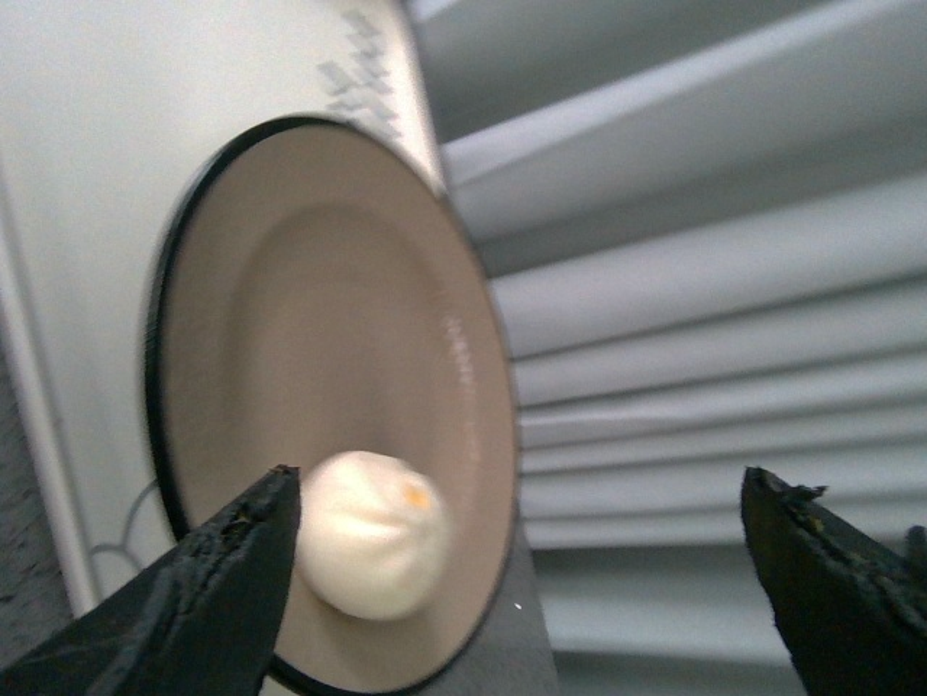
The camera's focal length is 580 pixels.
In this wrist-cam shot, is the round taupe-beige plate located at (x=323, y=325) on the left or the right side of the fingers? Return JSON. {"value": "left"}
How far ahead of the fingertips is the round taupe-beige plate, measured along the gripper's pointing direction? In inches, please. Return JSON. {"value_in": 6.0}
